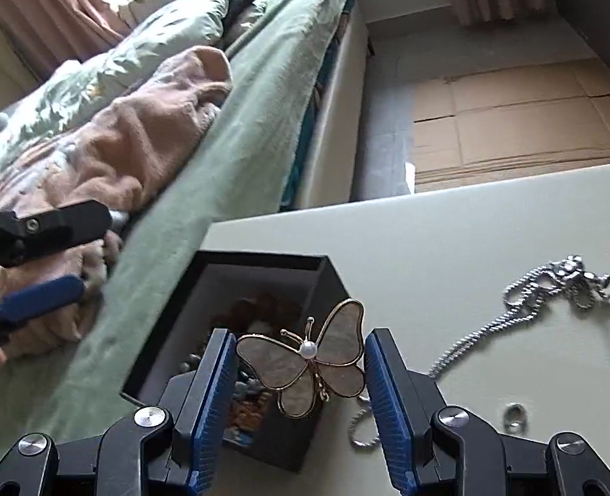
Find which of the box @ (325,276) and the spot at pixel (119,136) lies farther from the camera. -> spot at pixel (119,136)
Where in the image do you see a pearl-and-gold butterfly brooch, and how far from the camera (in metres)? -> (307,357), 0.128 m
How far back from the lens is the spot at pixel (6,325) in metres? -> 0.183
